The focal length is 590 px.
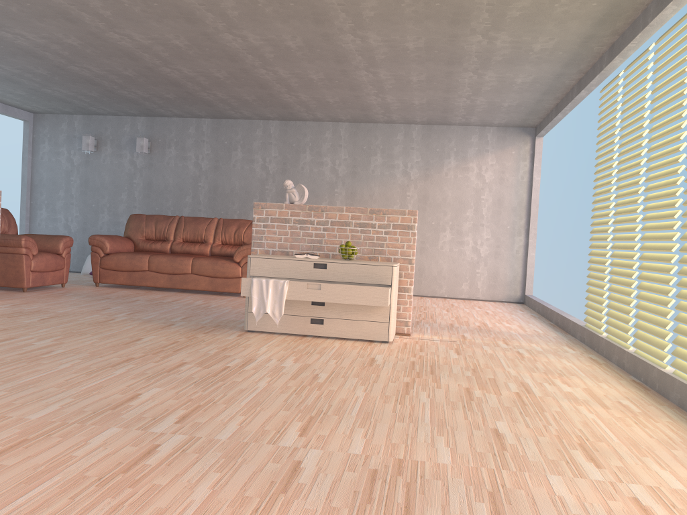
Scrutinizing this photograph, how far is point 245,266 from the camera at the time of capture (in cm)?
715

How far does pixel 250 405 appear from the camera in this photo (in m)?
2.74

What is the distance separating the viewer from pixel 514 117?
772 cm

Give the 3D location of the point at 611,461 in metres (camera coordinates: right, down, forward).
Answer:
(1.02, 0.78, 2.27)

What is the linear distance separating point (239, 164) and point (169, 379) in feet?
20.3

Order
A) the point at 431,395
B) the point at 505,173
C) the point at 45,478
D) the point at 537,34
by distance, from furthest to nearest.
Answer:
the point at 505,173 > the point at 537,34 > the point at 431,395 > the point at 45,478

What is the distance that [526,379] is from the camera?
361cm

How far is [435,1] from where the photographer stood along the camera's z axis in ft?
13.6

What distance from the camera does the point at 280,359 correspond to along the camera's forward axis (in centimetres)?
379

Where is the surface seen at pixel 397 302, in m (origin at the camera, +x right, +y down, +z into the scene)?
(0.45, 0.37, 4.99)

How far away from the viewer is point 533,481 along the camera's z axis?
203 cm

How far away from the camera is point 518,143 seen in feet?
27.4

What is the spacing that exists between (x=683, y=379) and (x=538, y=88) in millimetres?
3927

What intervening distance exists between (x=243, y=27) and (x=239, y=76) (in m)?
1.59

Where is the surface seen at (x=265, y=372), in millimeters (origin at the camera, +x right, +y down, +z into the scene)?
(-447, 658, 3400)

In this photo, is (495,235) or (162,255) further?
(495,235)

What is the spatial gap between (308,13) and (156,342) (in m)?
2.67

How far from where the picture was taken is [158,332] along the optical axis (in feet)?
14.8

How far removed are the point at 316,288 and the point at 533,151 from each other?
5.13m

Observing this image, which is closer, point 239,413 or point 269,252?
point 239,413

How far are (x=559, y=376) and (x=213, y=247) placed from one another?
5205 millimetres

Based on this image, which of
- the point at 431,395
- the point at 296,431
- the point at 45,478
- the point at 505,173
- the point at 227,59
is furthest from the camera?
the point at 505,173

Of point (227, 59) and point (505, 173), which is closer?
point (227, 59)
